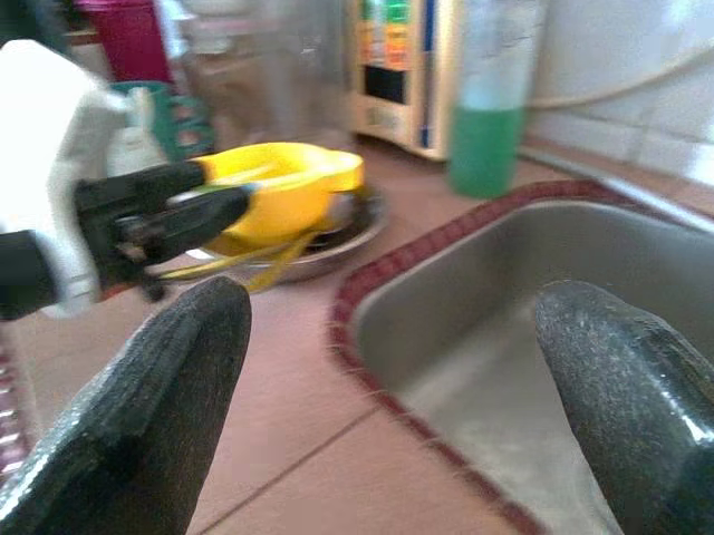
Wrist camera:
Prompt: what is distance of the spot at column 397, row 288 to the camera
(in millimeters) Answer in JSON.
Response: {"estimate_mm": 332}

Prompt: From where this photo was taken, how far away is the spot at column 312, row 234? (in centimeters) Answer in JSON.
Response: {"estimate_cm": 32.5}

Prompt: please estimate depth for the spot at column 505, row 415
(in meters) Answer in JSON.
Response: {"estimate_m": 0.396}

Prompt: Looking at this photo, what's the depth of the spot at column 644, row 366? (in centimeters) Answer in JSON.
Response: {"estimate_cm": 6.7}

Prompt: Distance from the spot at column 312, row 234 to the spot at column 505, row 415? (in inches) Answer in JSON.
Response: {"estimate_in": 9.4}

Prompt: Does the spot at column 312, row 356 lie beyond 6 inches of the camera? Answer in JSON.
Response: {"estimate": true}

